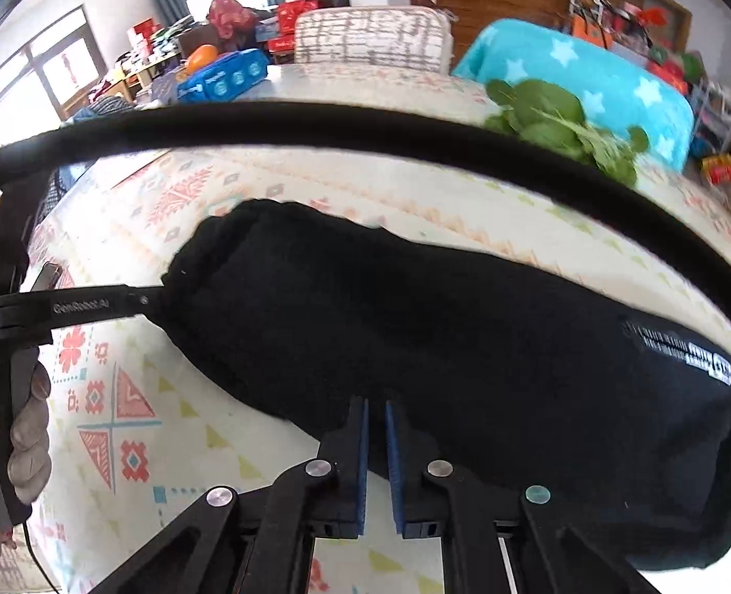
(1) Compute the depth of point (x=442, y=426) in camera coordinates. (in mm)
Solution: Around 128 millimetres.
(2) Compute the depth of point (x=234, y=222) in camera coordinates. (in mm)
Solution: Around 223 millimetres.
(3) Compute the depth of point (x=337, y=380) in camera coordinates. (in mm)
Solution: Around 149 millimetres.
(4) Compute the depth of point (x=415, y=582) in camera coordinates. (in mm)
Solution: Around 102 millimetres.
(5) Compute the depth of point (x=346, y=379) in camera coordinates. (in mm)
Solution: Around 149 millimetres.
